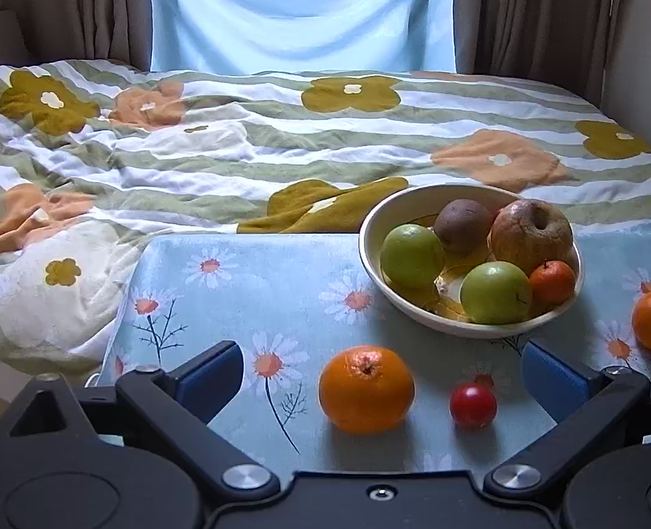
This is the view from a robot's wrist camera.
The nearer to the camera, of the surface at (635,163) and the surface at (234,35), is the surface at (635,163).
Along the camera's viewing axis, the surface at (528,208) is 36 cm out.
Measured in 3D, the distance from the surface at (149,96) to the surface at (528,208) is 121 cm.
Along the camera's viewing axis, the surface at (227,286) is 41 cm out.
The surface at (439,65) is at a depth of 158 cm.
